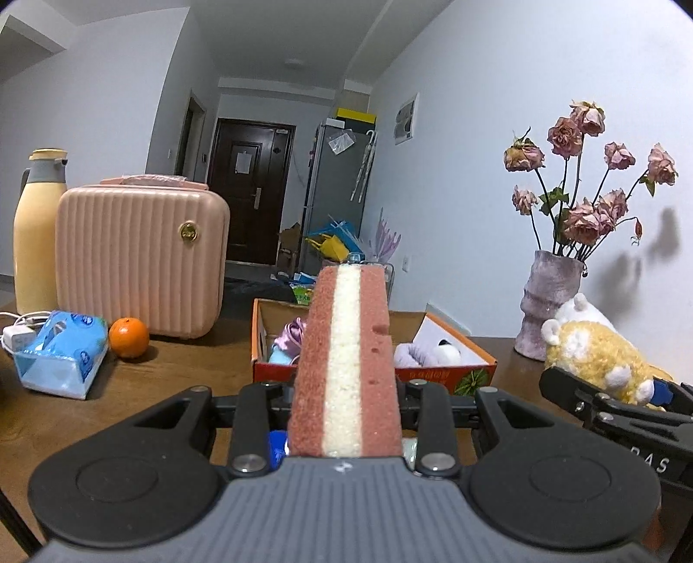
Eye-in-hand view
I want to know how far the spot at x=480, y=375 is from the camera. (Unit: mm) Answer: 409 millimetres
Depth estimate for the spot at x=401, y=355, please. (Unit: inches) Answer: 17.9 inches
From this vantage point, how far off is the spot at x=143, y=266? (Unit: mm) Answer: 421 millimetres
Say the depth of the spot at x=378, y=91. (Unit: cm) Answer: 297.1 centimetres
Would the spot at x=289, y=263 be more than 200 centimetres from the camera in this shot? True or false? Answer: true
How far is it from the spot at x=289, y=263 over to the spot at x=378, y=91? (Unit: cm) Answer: 246.0 centimetres
